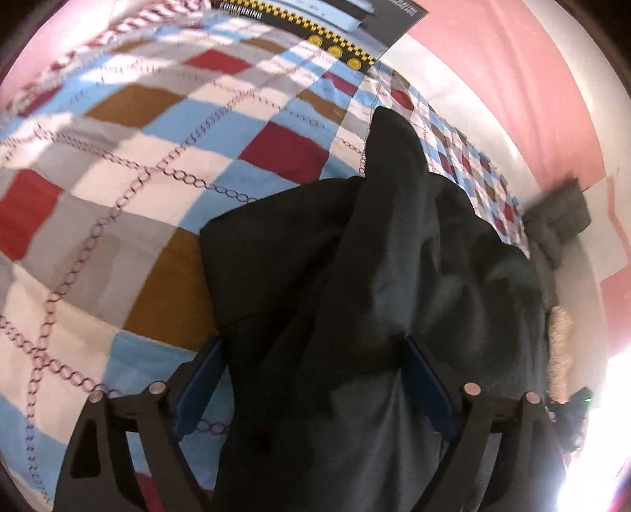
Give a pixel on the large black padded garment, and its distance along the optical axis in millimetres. <355, 256>, 103 mm
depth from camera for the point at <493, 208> ~599 mm.
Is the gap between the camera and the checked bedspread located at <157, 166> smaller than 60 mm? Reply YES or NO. NO.
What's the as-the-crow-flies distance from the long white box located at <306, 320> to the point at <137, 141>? No long white box in view.
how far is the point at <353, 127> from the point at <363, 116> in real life ~67 mm.
